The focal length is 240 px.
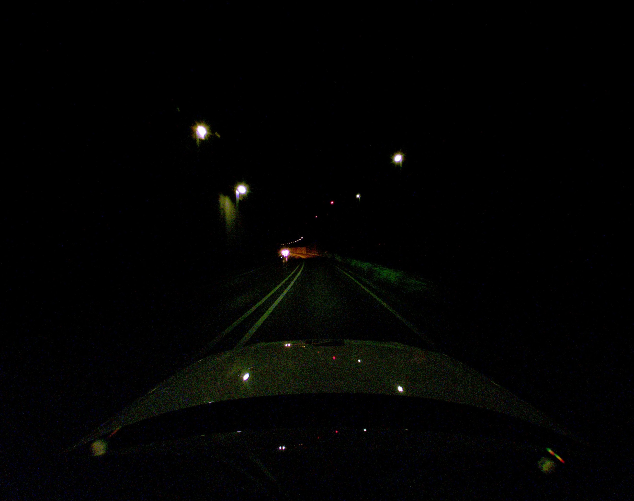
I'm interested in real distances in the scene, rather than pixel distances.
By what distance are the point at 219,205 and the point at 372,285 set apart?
510 inches

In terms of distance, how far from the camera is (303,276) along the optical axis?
540 inches

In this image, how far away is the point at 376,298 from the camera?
735cm

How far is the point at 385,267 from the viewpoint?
9.77 metres

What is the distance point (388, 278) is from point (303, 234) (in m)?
46.5

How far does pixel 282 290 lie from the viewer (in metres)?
8.77

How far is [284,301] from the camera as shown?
270 inches

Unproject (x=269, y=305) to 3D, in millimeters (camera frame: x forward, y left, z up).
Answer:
(6277, 1374, -1483)

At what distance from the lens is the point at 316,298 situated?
7330 millimetres

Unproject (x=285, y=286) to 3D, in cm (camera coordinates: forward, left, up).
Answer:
(962, 146, -150)

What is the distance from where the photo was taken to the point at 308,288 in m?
9.20

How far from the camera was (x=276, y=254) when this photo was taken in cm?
4453

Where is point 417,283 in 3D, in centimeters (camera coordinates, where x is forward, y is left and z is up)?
(654, -266, -93)

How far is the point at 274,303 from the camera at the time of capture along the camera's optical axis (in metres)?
6.61
